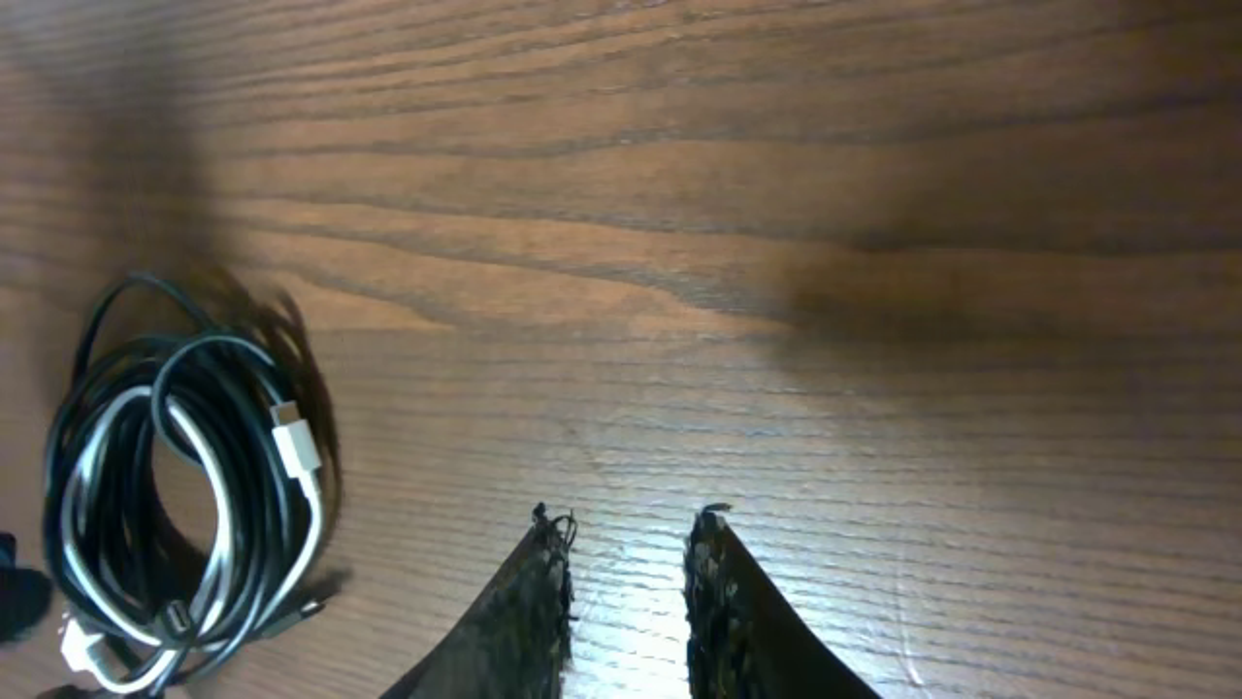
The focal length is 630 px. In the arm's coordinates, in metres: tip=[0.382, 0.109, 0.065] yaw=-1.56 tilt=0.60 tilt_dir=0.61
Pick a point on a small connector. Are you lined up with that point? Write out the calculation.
Small connector: at (292, 433)
Going straight down, the gripper lands at: (719, 495)
Gap right in the image ≈ -0.135 m
Gap up in the image ≈ 0.012 m
Image right, in the arm's axes = (cos(yaw), sin(yaw)) = (cos(-1.56), sin(-1.56)) = (0.011, -1.000)
Image up, in the arm's axes = (-sin(yaw), cos(yaw)) = (1.000, 0.011)
Move = gap right * image right + gap up * image up = -0.135 * (0.011, -1.000) + 0.012 * (1.000, 0.011) = (0.011, 0.135) m
New position = tip + move = (0.382, 0.109) + (0.011, 0.135) = (0.393, 0.244) m
Length of the move = sqrt(0.011^2 + 0.135^2) = 0.135 m
Lined up (within 0.02 m)? 0.135 >= 0.02, so no
